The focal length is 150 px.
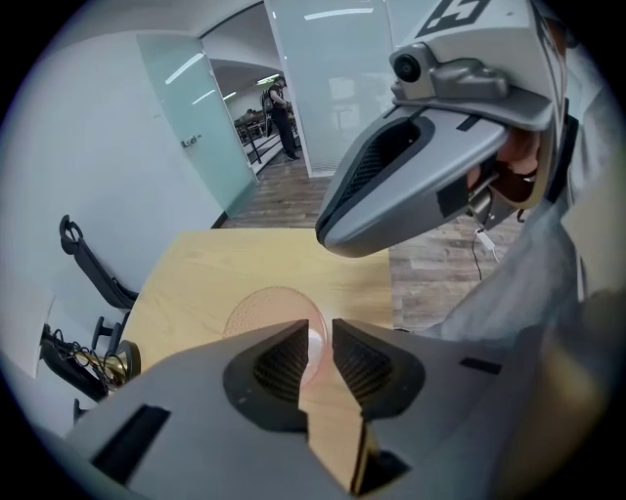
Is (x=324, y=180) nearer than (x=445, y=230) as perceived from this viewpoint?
No

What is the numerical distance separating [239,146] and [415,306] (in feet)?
8.291

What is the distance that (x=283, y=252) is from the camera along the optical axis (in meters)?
0.260

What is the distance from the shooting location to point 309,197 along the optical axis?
1.755m

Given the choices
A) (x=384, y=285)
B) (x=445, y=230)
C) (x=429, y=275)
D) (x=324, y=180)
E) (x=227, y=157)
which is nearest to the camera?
(x=384, y=285)

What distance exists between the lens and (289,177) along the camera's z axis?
2.162 m

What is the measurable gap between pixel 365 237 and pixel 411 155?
43mm

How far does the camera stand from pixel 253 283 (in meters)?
0.229

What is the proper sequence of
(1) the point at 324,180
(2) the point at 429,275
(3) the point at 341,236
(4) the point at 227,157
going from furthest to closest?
(1) the point at 324,180 > (4) the point at 227,157 > (2) the point at 429,275 > (3) the point at 341,236

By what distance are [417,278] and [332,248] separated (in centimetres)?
111.3

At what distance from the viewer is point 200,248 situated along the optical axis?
0.312 metres

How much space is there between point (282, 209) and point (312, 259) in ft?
5.213

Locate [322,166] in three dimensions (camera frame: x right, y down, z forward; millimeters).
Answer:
(94, -1136, 1873)

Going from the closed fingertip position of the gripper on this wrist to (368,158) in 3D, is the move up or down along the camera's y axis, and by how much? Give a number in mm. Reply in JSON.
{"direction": "up", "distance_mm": 109}

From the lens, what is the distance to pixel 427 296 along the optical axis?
0.828 meters

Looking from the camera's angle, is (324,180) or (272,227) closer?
(272,227)

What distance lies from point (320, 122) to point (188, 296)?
6.420 feet

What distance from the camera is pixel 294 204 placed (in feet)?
5.622

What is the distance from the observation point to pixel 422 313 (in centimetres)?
77.6

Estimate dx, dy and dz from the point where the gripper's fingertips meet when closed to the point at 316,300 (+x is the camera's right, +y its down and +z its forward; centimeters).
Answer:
(-0.7, 1.8, 8.7)

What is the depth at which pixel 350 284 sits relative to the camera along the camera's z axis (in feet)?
0.668

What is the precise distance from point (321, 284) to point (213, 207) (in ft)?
5.897

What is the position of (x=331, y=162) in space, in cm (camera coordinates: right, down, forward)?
(20.9, -115.9, 180.7)

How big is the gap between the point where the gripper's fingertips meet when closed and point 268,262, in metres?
0.171

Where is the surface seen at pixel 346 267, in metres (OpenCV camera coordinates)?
(0.048, 0.028, 0.222)

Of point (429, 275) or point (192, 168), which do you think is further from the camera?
point (192, 168)

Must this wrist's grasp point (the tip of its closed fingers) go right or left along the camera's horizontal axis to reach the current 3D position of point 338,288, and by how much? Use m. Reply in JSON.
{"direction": "right", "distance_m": 0.025}
